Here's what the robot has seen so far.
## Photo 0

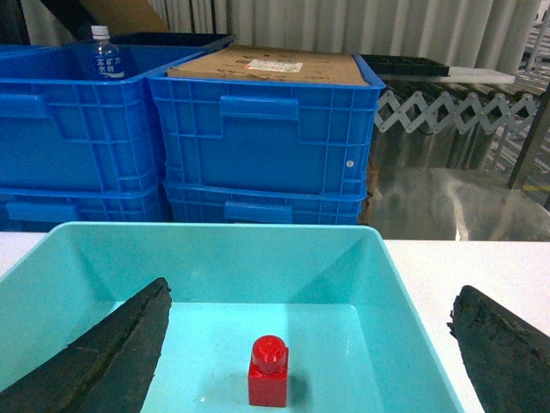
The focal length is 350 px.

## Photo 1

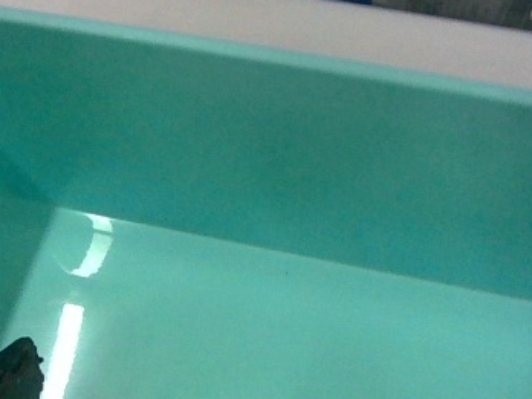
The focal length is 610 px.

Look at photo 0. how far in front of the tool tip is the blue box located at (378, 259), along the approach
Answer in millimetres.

Estimated 180 mm.

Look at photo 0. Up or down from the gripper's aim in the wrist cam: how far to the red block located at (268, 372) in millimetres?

Roughly 165 mm down.

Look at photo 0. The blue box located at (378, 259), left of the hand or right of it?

From what I can see, right.

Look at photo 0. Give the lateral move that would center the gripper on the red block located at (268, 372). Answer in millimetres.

My estimate is 19 mm to the left.

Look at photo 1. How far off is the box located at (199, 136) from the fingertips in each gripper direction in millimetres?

Roughly 21 mm to the left, 2 mm up and 95 mm forward.

